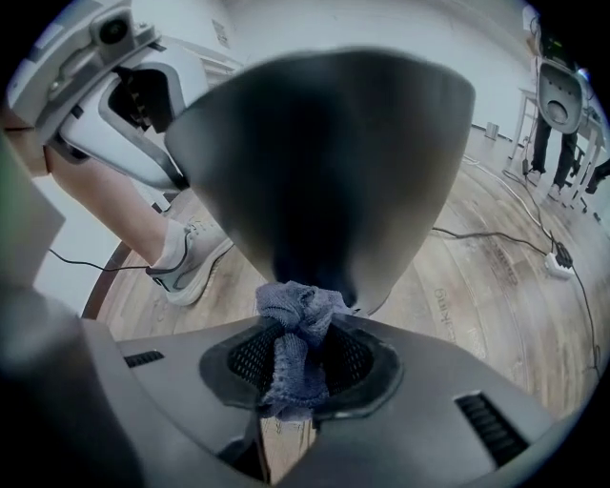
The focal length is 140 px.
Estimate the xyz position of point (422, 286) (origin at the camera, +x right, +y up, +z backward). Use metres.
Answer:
(0.208, -0.079, -0.202)

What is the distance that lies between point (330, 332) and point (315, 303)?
0.070ft

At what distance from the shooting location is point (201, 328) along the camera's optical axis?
229 millimetres

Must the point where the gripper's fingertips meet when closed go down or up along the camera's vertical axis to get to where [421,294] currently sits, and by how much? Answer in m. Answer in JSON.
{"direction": "down", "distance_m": 0.038}

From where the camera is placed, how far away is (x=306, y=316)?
93 mm

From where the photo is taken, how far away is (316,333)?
82 millimetres

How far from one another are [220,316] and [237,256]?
0.15 m

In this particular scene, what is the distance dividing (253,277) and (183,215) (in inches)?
25.10

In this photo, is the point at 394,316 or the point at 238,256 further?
the point at 238,256

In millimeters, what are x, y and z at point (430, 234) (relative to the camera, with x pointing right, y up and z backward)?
(285, 14, -261)

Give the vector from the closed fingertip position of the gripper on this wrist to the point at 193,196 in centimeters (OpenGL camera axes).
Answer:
(-67.4, 33.0, -64.4)

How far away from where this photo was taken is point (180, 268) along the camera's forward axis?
0.23m

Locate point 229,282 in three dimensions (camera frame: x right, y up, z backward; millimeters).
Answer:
(-164, -92, -293)

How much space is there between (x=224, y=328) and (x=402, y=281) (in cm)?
26.4

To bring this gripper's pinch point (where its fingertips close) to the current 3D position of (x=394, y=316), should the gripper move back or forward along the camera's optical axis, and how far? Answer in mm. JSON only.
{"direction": "forward", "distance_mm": 79}

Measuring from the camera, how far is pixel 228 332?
6.6 centimetres

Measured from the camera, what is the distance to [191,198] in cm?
74.5

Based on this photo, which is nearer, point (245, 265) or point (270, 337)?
point (270, 337)

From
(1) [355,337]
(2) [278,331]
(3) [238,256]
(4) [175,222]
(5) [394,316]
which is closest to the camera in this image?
(1) [355,337]

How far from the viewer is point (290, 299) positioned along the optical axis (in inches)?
3.87

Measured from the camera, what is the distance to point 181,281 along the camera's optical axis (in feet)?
0.75

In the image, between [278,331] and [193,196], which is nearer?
[278,331]

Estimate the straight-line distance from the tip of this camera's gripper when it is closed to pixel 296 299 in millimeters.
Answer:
14

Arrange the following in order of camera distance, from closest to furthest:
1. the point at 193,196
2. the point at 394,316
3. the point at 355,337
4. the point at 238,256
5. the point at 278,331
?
the point at 355,337 < the point at 278,331 < the point at 394,316 < the point at 238,256 < the point at 193,196

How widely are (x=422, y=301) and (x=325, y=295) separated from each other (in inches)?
8.22

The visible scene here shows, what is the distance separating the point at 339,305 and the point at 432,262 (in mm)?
251

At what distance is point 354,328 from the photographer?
7.3cm
